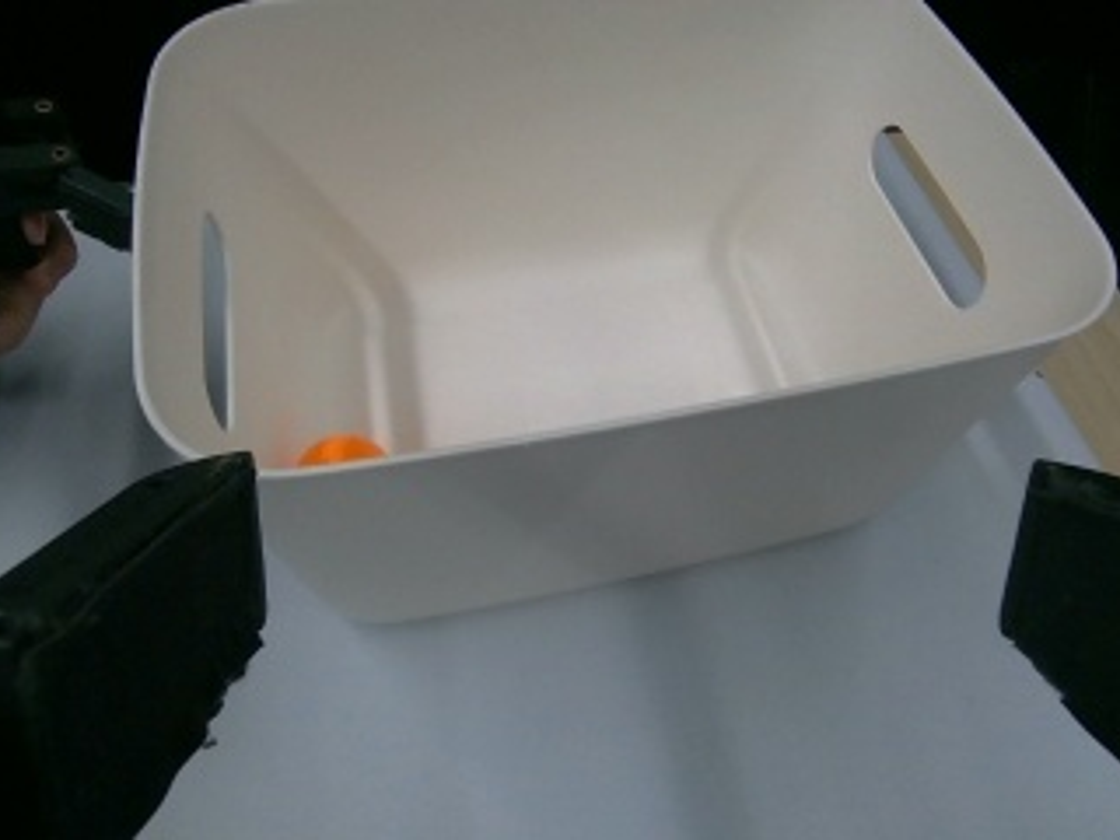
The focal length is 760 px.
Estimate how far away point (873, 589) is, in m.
0.311
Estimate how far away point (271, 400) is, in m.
0.277
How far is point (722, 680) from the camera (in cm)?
29.0
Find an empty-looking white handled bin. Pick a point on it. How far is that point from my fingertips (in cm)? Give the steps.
Where the fingertips would meet: pixel (615, 464), depth ≈ 11.2 cm
Empty-looking white handled bin: pixel (652, 253), depth ≈ 38.5 cm
Ahead = object depth - fingertip depth = 38.5 - 11.2 = 27.3 cm
Right of the fingertips ≈ 4.0 cm
Down from the fingertips ≈ -9.0 cm
Distance = sqrt(ahead^2 + right^2 + down^2) = sqrt(27.3^2 + 4.0^2 + (-9.0)^2) = 29.0 cm
